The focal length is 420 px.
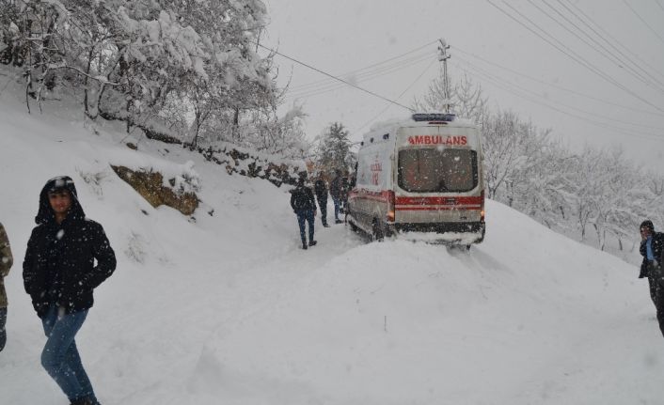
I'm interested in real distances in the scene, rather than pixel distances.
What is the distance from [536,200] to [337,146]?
18700mm

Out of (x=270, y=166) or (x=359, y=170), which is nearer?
(x=359, y=170)

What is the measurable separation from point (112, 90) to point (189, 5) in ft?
11.3

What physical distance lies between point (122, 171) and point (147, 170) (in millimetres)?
719

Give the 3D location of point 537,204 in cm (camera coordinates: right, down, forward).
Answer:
(1737, 16, 3581)

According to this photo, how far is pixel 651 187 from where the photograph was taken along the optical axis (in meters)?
55.2

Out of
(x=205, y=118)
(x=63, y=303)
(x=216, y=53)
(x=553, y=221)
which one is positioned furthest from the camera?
(x=553, y=221)

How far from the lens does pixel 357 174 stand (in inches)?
472

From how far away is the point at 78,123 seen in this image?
992 centimetres

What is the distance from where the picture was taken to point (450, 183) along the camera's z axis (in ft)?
28.6

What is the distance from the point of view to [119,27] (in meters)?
9.40

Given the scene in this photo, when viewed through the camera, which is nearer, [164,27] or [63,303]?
[63,303]

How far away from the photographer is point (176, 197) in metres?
10.6

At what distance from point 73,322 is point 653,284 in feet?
24.1

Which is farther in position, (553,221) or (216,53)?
(553,221)

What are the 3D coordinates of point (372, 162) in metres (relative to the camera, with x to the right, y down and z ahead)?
(0.98, -0.97, 10.20)

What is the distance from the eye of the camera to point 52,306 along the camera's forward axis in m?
3.22

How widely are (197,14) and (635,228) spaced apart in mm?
42773

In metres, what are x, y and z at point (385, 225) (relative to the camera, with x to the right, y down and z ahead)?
(1.11, 0.49, 8.87)

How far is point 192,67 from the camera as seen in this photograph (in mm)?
9719

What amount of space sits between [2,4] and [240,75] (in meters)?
5.61

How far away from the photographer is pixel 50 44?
30.0 feet

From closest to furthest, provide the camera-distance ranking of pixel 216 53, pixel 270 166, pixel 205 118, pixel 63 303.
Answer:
pixel 63 303 → pixel 216 53 → pixel 205 118 → pixel 270 166
